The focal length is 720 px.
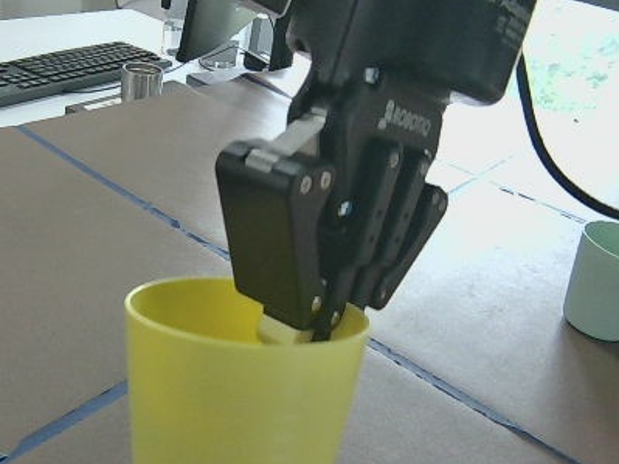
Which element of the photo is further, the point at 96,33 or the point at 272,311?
the point at 96,33

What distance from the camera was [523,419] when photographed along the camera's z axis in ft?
1.74

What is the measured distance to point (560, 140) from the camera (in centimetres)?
111.7

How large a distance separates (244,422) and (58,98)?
3.333ft

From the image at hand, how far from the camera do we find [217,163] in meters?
0.22

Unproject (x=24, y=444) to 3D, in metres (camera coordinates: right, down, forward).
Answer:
(-0.167, 0.125, 0.416)

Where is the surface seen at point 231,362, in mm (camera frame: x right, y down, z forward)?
(-23, 38, 213)

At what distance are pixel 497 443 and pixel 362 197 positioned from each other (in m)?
0.33

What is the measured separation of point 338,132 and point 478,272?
50.9 cm

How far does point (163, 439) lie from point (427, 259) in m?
0.50

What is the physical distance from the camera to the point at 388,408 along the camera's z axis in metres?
0.51

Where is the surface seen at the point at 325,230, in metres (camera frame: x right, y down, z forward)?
(0.005, -0.001, 0.236)

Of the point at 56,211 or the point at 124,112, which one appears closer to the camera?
the point at 56,211

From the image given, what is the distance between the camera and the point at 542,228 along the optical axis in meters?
0.82

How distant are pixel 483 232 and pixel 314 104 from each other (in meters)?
0.58

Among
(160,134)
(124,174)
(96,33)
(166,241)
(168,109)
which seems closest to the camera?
(166,241)

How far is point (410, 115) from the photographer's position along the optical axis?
0.778 feet

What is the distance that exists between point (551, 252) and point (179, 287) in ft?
1.93

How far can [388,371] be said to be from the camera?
0.55m

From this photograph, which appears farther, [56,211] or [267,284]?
[56,211]

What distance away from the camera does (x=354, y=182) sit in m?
0.23

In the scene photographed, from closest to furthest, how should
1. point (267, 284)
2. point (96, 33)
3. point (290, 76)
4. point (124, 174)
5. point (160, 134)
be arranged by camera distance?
1. point (267, 284)
2. point (124, 174)
3. point (160, 134)
4. point (290, 76)
5. point (96, 33)

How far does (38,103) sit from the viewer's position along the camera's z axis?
1.10 meters
